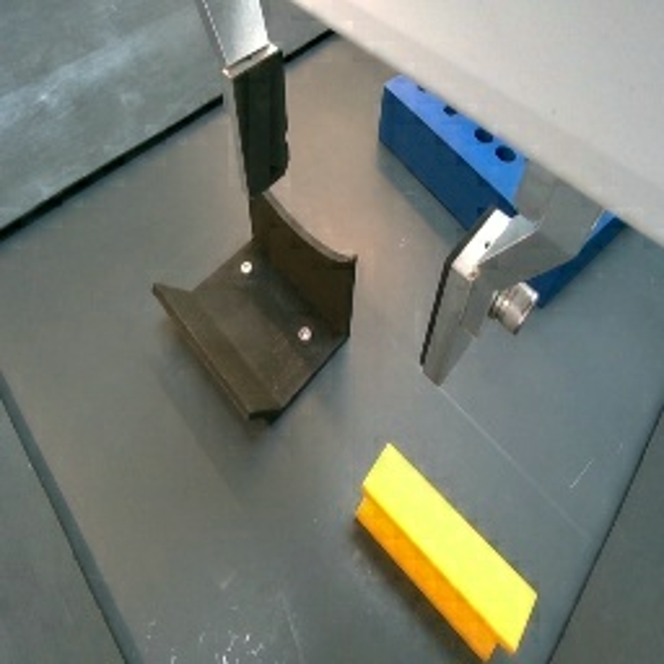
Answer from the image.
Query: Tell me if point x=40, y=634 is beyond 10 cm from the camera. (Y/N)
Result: Y
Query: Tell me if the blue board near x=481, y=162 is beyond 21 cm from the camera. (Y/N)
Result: Y
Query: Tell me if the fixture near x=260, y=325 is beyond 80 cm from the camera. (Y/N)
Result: N
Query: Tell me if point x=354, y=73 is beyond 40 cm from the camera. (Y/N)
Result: Y
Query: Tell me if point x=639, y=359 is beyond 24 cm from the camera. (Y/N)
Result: Y
